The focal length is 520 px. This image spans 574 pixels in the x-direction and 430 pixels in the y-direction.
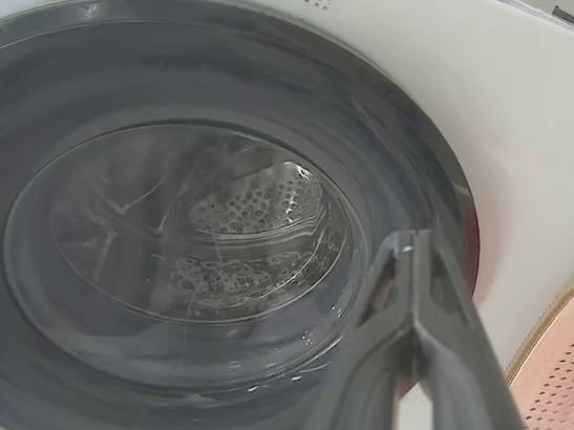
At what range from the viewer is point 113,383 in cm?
58.6

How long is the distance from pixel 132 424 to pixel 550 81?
0.545m

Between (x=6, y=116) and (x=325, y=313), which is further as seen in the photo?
(x=325, y=313)

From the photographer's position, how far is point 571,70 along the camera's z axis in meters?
0.428

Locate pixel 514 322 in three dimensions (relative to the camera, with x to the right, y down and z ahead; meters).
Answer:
(0.259, 0.126, 0.559)

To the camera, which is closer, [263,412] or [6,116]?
[6,116]

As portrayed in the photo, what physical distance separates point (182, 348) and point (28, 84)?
30.3cm

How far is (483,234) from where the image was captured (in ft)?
1.649

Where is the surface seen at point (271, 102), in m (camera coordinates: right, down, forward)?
(-0.011, -0.087, 0.424)

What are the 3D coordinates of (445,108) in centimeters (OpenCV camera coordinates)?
(13.6, -9.5, 44.2)

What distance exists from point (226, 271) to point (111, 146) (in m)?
0.166

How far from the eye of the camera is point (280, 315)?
0.581 m

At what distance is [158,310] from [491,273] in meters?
0.348

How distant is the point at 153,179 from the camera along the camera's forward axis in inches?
20.01

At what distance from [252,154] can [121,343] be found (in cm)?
24.5

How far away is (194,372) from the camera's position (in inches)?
23.74

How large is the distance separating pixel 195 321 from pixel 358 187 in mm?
241

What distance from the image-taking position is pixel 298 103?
42.1 centimetres

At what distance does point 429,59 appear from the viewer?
0.423 m

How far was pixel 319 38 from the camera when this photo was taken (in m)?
0.391

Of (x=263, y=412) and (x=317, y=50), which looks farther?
(x=263, y=412)
